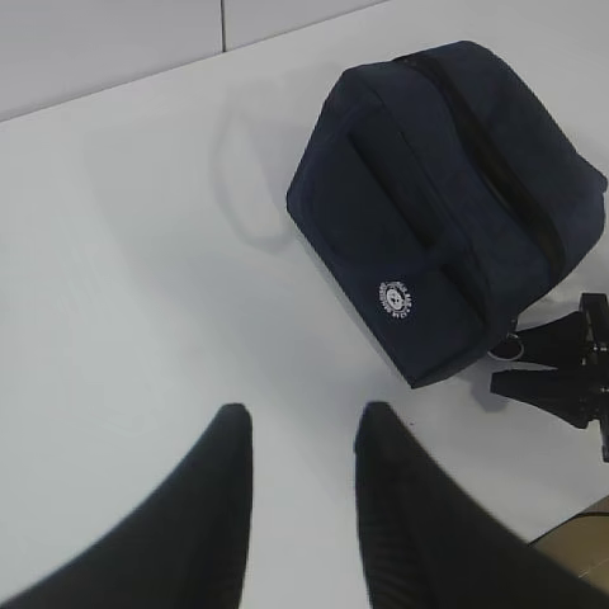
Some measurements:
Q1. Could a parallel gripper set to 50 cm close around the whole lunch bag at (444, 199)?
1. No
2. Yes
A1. 2

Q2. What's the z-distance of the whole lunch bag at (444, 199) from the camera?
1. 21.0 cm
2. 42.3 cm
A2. 2

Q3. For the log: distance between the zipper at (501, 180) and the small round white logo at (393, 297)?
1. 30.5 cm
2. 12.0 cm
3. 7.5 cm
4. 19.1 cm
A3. 2

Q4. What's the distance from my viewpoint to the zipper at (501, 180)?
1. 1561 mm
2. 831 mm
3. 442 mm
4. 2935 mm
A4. 3

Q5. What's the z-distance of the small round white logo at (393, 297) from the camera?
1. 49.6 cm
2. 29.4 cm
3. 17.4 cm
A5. 1

